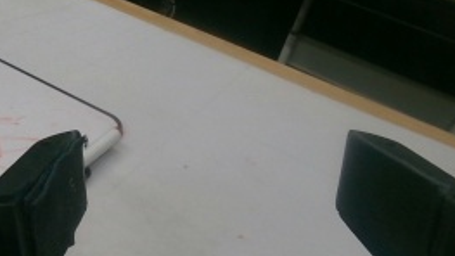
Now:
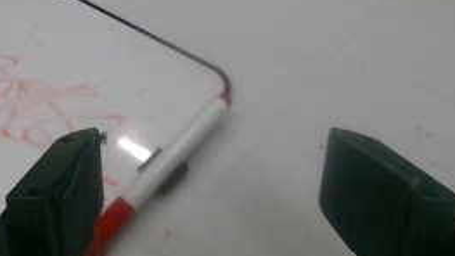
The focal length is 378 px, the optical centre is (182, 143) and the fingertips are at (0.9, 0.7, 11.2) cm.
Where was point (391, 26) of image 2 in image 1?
[233, 102]
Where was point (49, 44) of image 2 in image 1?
out of view
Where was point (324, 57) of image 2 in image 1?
[188, 115]
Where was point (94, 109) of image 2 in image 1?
[15, 133]
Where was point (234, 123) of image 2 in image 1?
[123, 149]
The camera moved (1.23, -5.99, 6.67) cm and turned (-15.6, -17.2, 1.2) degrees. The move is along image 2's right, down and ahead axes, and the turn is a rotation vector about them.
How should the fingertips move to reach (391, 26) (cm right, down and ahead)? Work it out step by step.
Same point in image 1: (233, 102)
Lens distortion: small
Without the rotation = (233, 102) rotated by (15.6, 17.2, -1.2) degrees = (365, -21)
Parallax in y = -21 - 26 = -47 px
Pixels from centre = -21 - 143 = -164 px
Depth = (focal length * move down - pixels from centre * move ahead) / parallax = (378 * (-5.99) - (-164) * 6.67) / (-47) = (-2264.22 - (-1093.88)) / (-47) = -1170.34 / (-47) = 24.9 cm
Right of the camera ≈ 13.9 cm
Down from the camera ≈ -7.8 cm
Offset = (right, down, depth) - fingertips = (13.9, -7.8, 24.9) - (0.9, 0.7, 11.2) = (13.0, -8.5, 13.7) cm
Is that point where the fingertips would close? no
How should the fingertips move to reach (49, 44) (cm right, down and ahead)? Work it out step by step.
Same point in image 1: out of view, so can't triangulate
Depth ≈ 23.7 cm
Right of the camera = (x - centre x) * depth / focal length = (49 - 182) * 23.7 / 378 = -8.3 cm
Down from the camera = (y - centre y) * depth / focal length = (44 - 143) * 23.7 / 378 = -6.2 cm
Offset = (right, down, depth) - fingertips = (-8.3, -6.2, 23.7) - (0.9, 0.7, 11.2) = (-9.2, -6.9, 12.5) cm
Is that point where the fingertips would close? no
